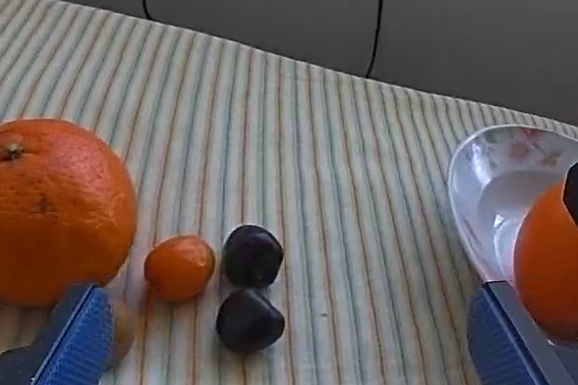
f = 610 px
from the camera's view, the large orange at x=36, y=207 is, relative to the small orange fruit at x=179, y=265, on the left.
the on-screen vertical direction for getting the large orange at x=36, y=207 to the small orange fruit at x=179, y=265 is down
